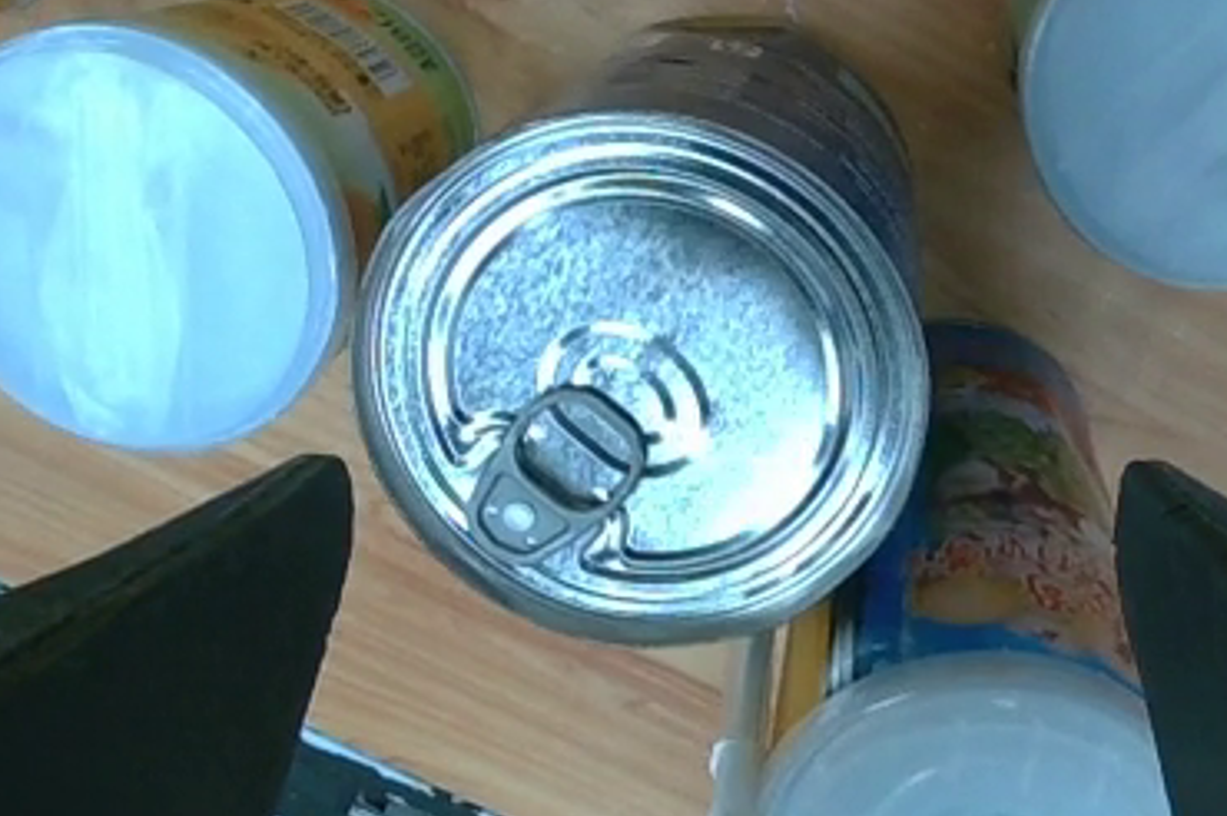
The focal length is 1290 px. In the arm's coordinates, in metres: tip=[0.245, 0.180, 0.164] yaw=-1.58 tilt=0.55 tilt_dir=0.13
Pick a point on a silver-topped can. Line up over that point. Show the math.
Silver-topped can: pixel (641, 346)
Where the gripper would land: (760, 372)
Gap right in the picture ≈ -0.018 m
Gap up in the picture ≈ 0.003 m
Picture right, in the arm's axes = (cos(yaw), sin(yaw)) = (cos(-1.58), sin(-1.58)) = (-0.009, -1.000)
Picture up, in the arm's axes = (-sin(yaw), cos(yaw)) = (1.000, -0.009)
Move = gap right * picture right + gap up * picture up = -0.018 * (-0.009, -1.000) + 0.003 * (1.000, -0.009) = (0.003, 0.018) m
Goal = tip + move = (0.245, 0.180) + (0.003, 0.018) = (0.248, 0.198) m
Distance to move = sqrt(0.003^2 + 0.018^2) = 0.018 m
Lined up before moving (within 0.02 m)? 0.018 < 0.02, so yes
